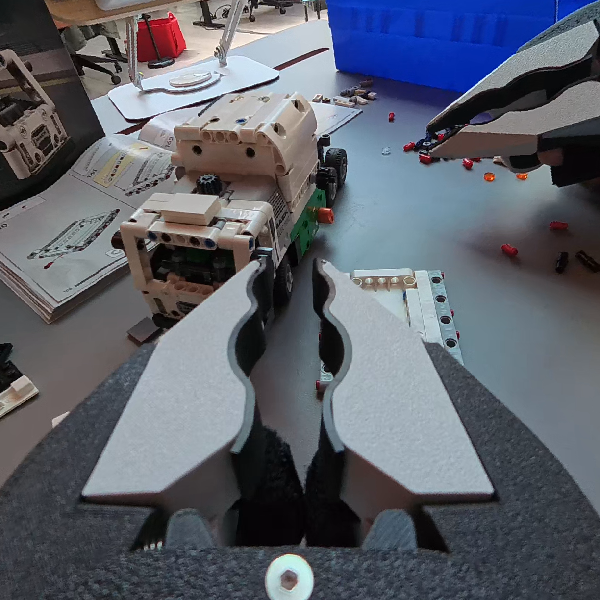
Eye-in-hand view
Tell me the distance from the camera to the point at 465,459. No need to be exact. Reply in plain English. In this image, the depth of the point at 465,459 is roughly 7 cm.
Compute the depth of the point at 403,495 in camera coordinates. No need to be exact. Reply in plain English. The estimated depth of the point at 403,495 from the camera is 6 cm.
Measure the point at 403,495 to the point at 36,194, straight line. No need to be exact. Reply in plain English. A straight line from the point at 403,495 to the point at 36,194 would be 44 cm long.
